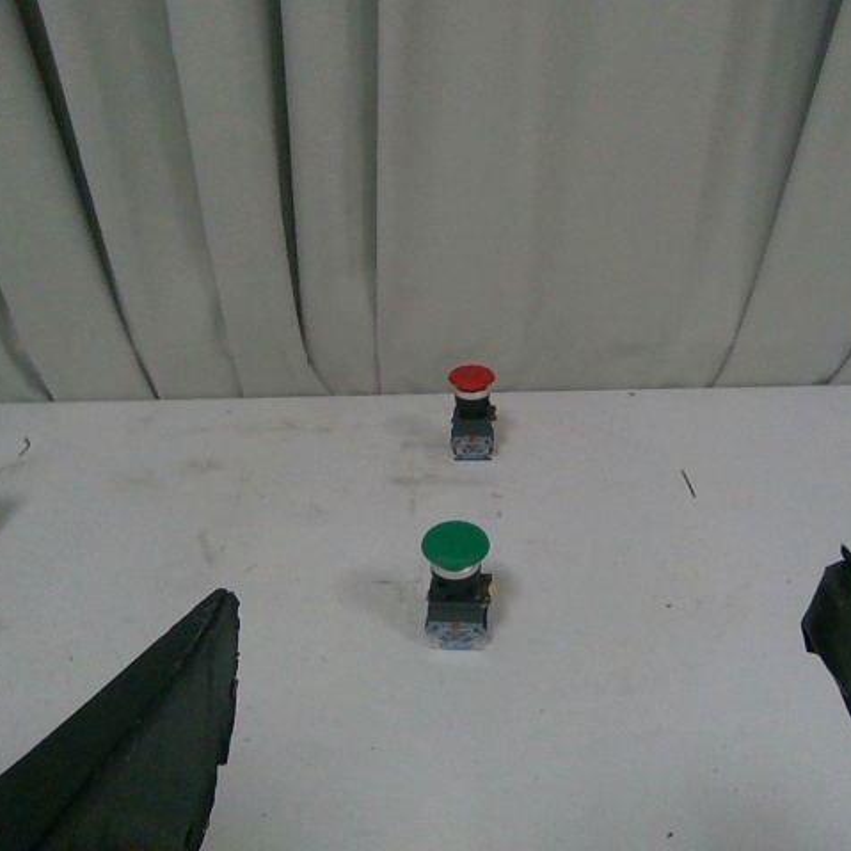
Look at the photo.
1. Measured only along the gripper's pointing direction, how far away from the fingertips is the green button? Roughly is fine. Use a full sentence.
The remaining forward travel before the fingers are even with the green button is 234 mm.
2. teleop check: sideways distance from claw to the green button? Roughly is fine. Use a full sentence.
The left/right displacement of the green button relative to the tool tip is 2 mm to the left.
